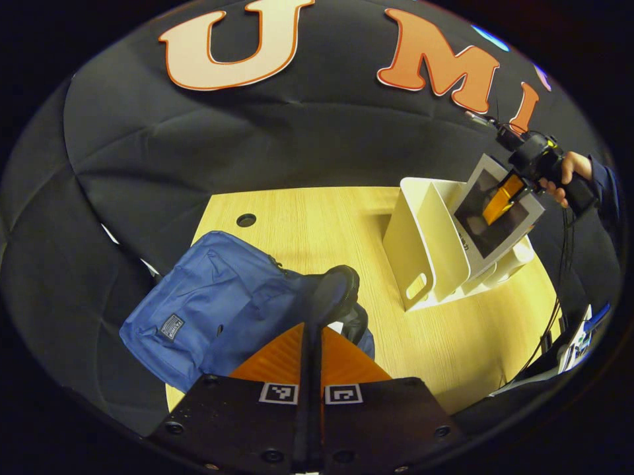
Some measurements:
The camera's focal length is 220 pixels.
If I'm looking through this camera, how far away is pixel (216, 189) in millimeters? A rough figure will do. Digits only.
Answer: 616
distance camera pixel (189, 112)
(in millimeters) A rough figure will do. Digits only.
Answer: 349
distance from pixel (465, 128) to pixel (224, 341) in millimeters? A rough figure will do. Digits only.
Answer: 832
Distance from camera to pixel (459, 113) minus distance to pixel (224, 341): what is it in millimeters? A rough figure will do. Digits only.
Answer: 120
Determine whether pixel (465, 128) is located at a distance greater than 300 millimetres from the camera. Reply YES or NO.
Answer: YES
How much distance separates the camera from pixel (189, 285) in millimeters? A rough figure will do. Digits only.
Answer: 301
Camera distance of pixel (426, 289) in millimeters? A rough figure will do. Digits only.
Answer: 330
